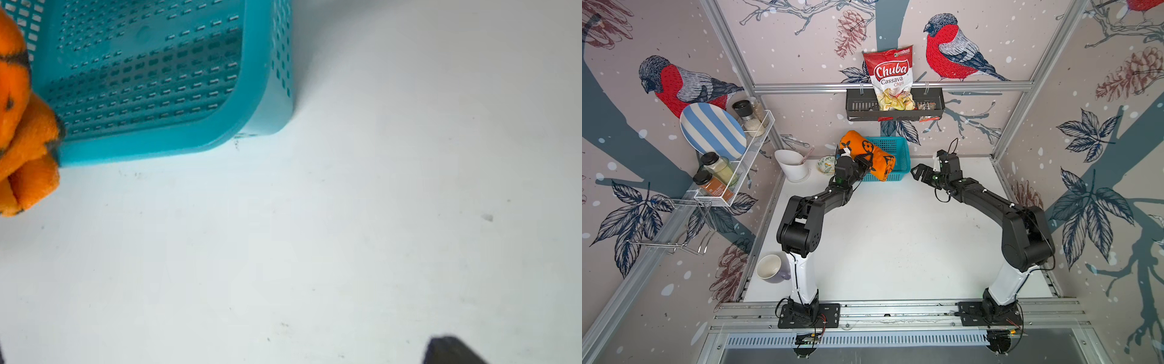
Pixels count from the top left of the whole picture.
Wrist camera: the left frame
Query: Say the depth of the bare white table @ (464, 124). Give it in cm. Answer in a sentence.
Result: Measured from the camera, the bare white table @ (464, 124) is 25 cm away.
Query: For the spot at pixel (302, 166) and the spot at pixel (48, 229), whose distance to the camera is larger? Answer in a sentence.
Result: Between the spot at pixel (302, 166) and the spot at pixel (48, 229), the more distant from the lens is the spot at pixel (48, 229).
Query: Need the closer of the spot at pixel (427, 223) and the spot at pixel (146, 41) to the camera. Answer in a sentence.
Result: Looking at the spot at pixel (427, 223) and the spot at pixel (146, 41), what sits nearer the lens is the spot at pixel (427, 223).
